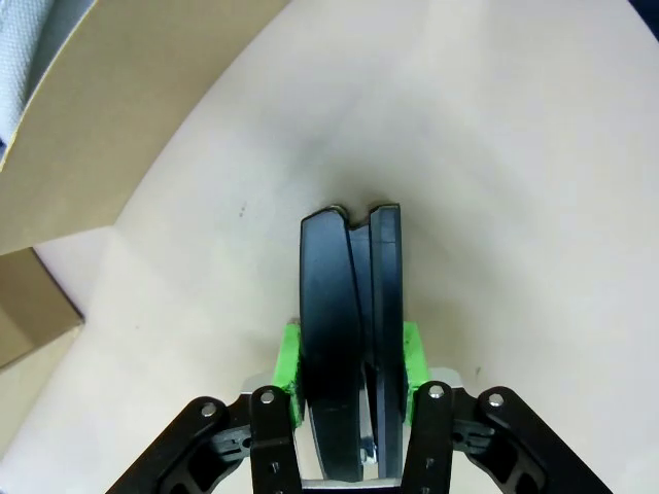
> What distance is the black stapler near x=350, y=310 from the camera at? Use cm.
12.3 centimetres
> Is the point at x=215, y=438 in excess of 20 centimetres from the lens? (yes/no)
no
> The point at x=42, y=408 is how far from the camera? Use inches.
6.9 inches
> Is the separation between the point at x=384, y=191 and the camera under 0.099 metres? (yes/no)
no
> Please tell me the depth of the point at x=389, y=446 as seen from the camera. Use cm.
13.0 centimetres
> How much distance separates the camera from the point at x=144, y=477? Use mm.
70 millimetres
